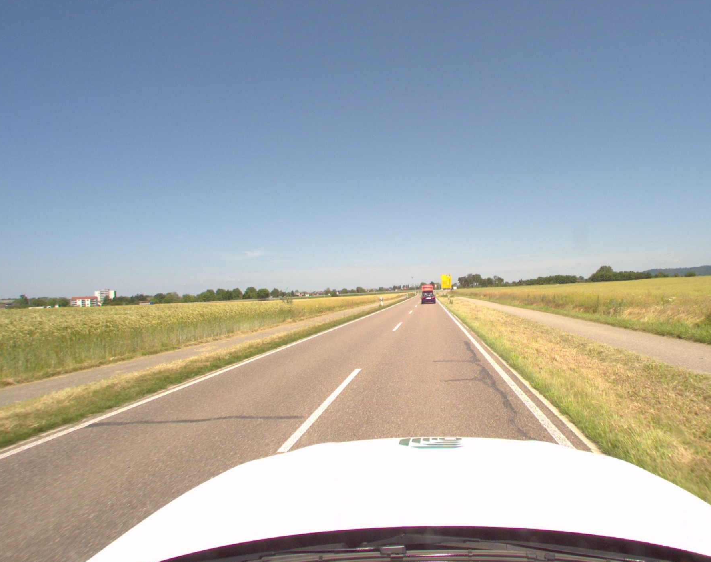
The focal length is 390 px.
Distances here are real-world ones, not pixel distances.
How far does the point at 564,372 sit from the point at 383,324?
495 inches

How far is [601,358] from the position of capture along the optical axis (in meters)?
8.25

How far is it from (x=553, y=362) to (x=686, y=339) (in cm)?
642

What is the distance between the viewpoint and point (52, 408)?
2986 mm

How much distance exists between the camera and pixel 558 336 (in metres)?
12.1

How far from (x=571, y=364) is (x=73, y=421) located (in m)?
7.58

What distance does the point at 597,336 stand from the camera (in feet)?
38.9

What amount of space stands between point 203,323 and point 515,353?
55.2 ft

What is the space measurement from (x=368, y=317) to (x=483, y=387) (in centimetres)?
1945

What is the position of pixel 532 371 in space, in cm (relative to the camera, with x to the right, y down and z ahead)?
(311, 157, 636)

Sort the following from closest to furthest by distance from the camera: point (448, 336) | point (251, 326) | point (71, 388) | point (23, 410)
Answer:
1. point (23, 410)
2. point (71, 388)
3. point (448, 336)
4. point (251, 326)

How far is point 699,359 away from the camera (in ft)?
23.9

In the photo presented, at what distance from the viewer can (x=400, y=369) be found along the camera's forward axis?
7.60m

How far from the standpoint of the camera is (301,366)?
344 inches

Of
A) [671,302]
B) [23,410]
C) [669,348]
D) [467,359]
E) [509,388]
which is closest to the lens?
[23,410]

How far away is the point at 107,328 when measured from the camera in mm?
15618

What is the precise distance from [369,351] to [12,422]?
8011 millimetres

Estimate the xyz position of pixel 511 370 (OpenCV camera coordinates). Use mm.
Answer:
(2982, 1671, 6961)

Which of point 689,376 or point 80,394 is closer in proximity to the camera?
point 80,394

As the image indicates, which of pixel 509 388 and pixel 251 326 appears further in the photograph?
pixel 251 326

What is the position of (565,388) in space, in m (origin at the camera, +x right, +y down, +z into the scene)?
(3.09, 1.56, 5.22)

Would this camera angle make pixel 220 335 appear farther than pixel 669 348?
Yes

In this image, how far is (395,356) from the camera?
29.8 feet
